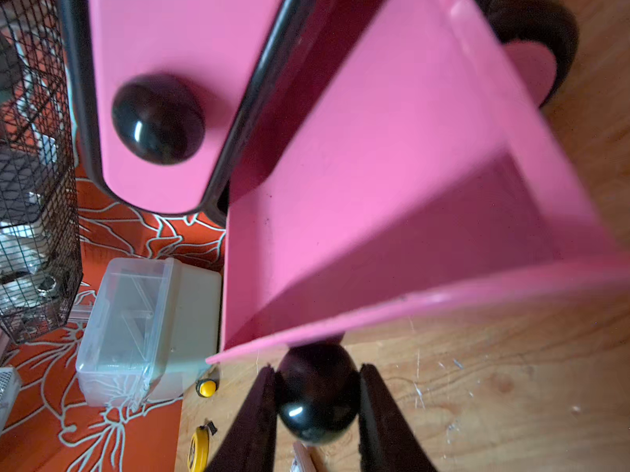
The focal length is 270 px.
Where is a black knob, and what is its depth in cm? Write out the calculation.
Pixel: (156, 112)
Endpoints: (122, 141), (194, 98)
Size in the image = sqrt((194 - 122)**2 + (141 - 98)**2) = 84 px
True size ~ 3.0 cm
Distance from the camera = focal length * true size / size in the image = 270 * 3.0 / 84 = 9.6 cm
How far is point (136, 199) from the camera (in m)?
0.158
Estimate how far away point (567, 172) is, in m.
0.047
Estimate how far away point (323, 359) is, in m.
0.087
